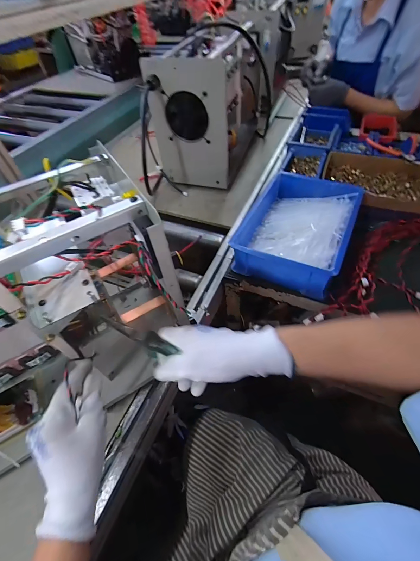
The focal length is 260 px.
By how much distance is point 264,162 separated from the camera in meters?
0.929

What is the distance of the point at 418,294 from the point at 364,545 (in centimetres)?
47.1

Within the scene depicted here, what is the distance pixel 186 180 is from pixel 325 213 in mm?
407

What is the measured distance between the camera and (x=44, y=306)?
269 mm

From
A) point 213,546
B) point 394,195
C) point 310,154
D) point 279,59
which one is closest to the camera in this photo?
point 213,546

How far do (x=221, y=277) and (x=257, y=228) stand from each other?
0.474ft

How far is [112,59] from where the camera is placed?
155.7cm

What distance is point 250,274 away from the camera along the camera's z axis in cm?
55.0

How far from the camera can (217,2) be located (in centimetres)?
132.9

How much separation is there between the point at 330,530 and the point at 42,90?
2327mm

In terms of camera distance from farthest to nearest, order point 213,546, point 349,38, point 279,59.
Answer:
point 279,59, point 349,38, point 213,546

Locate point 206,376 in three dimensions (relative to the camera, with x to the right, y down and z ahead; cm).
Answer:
(-0.4, 9.6, 25.9)

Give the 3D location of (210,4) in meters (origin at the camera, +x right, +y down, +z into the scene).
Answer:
(0.005, -1.424, 1.348)

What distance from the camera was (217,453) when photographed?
0.521 metres

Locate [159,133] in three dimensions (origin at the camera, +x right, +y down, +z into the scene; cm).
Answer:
(-13.8, -39.9, 70.9)

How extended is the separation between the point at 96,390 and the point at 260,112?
1084mm

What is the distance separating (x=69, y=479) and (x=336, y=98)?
4.099ft

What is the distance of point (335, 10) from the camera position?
92.9cm

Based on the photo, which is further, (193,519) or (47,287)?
(193,519)

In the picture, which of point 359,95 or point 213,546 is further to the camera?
point 359,95

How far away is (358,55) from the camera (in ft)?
2.933

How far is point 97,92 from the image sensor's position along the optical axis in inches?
64.04
